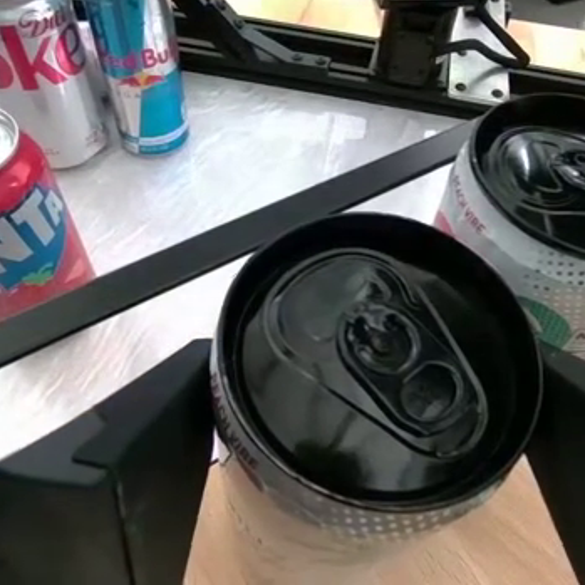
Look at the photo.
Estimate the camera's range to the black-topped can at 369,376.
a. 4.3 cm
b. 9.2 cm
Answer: b
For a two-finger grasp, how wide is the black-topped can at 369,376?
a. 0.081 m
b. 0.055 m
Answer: b
